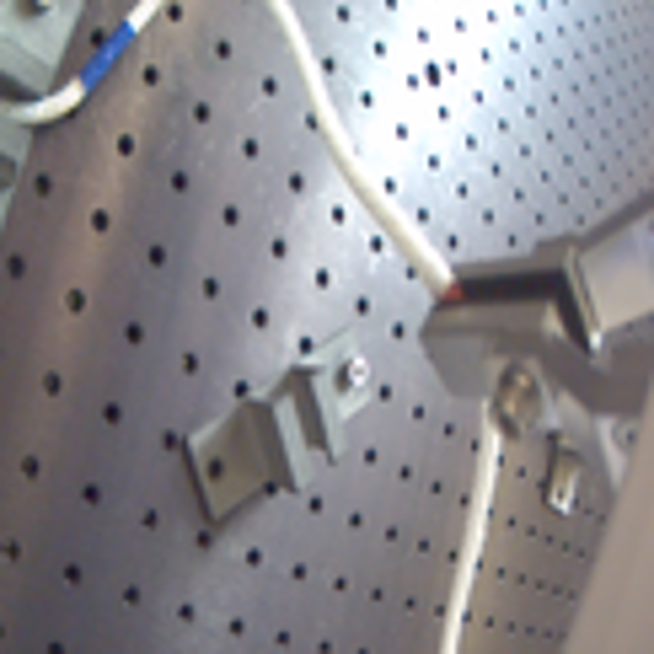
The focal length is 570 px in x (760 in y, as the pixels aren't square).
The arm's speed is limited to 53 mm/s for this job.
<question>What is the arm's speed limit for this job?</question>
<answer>53 mm/s</answer>
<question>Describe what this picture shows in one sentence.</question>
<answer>A blurry close-up shows a metal board full of small holes, with a grey bracket-like part fixed to it, pale cables running across it and grey hardware at the right.</answer>
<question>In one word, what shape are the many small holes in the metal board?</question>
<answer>Round</answer>
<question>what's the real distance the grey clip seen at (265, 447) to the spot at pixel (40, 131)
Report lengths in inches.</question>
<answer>About 5.0 in</answer>
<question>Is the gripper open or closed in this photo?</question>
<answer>The gripper's jaws can't be seen clearly enough to tell whether it is open or closed.</answer>
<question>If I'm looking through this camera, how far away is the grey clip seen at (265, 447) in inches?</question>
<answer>About 8.9 in</answer>
